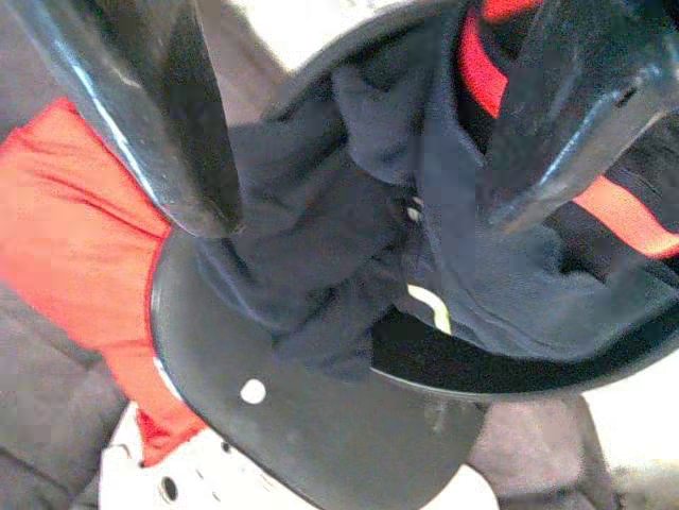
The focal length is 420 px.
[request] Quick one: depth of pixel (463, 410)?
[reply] 47.0 centimeters from the camera.
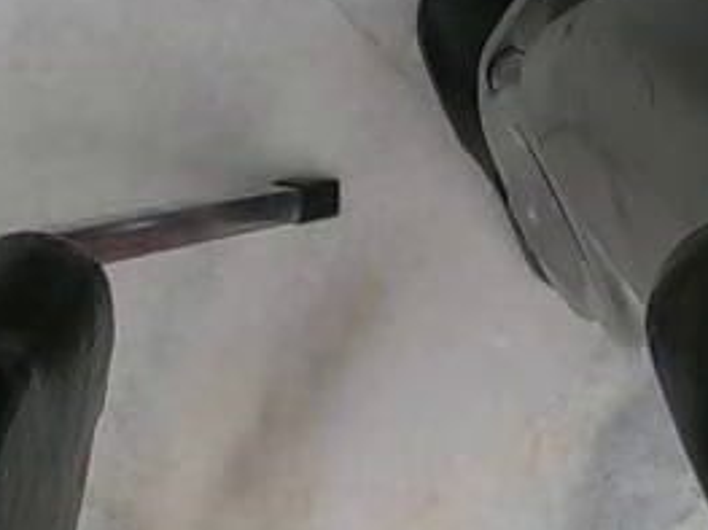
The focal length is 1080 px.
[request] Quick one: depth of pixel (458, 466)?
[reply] 64.4 centimeters from the camera.
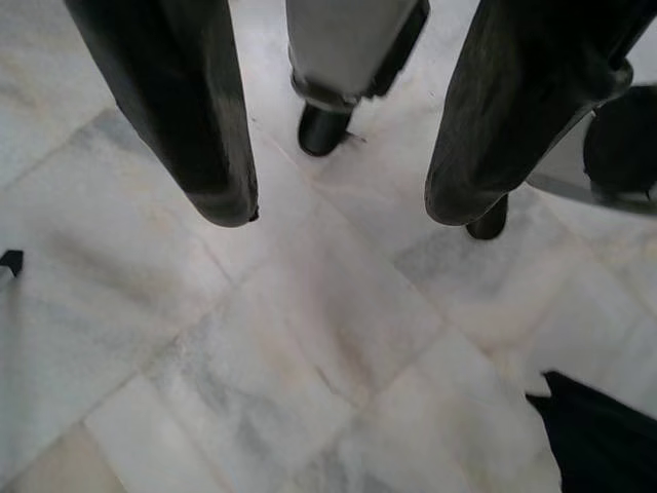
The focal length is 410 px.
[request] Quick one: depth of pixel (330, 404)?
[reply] 63.1 centimeters from the camera.
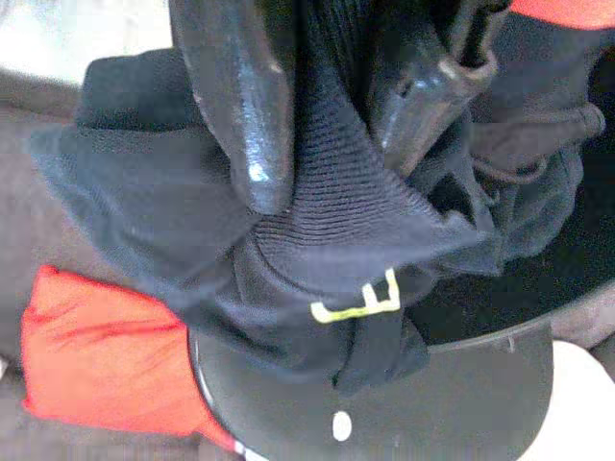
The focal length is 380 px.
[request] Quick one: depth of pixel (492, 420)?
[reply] 39.1 centimeters from the camera.
